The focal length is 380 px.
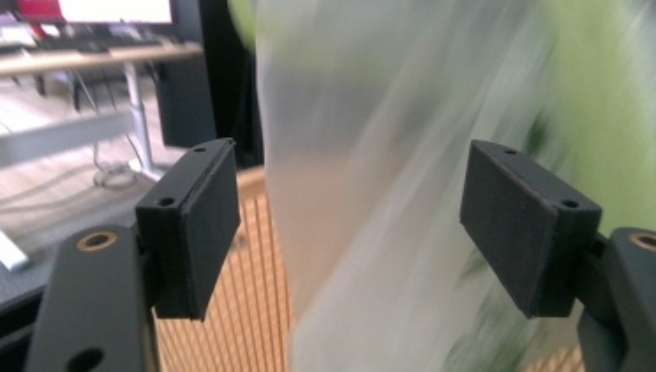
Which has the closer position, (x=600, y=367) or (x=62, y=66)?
(x=600, y=367)

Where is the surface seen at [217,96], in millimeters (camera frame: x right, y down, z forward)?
(-527, -431, 1825)

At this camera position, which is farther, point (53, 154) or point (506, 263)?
point (53, 154)

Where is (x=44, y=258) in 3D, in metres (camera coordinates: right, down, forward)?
(-1.104, 0.282, 1.492)

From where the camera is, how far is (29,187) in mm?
1930

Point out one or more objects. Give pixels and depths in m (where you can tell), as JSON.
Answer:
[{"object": "desk", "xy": [69, 53], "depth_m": 1.427}, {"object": "blurred bag", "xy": [380, 143]}]

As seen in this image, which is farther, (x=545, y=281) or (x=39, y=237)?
(x=39, y=237)

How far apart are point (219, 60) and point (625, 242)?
73.35 inches

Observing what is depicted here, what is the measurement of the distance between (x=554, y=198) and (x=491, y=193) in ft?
0.066

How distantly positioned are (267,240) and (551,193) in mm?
270

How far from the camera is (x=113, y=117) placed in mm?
1924

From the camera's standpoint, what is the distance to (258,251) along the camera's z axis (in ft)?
1.050

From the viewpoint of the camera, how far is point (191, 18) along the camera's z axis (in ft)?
5.718

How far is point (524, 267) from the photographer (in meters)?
0.079

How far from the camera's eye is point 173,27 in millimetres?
1781

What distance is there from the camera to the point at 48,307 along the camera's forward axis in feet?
0.200

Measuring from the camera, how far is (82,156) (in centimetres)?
227.9
